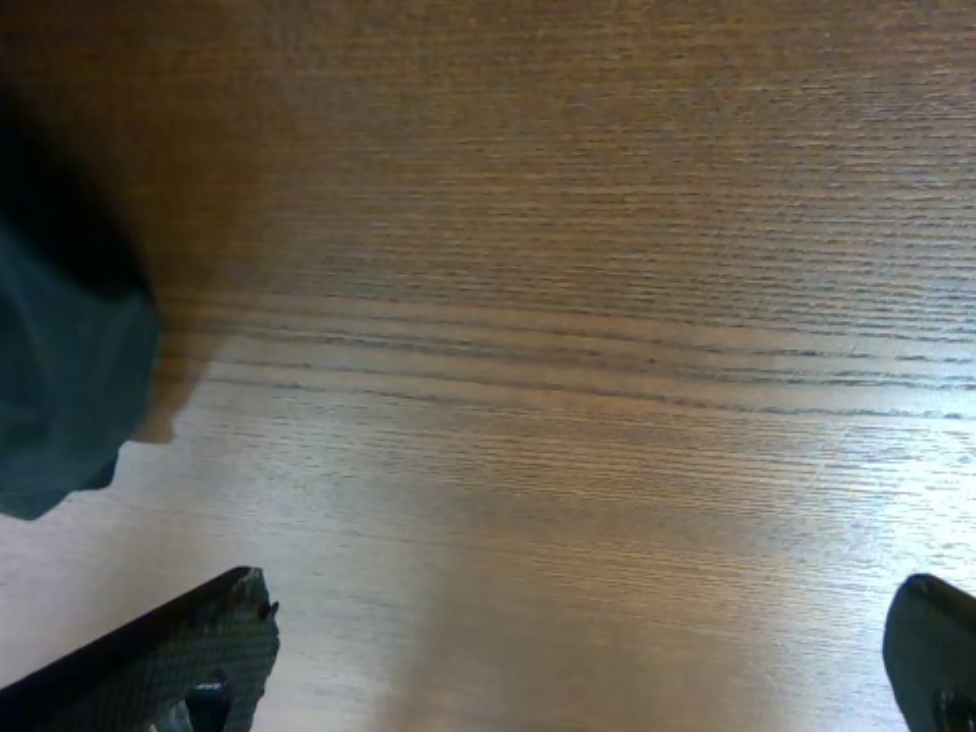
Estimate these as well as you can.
Q1. To get the tool pointing straight at the black garment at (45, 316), which way do I go and by how much?
A1. Left: 161 millimeters, up: 3 millimeters.

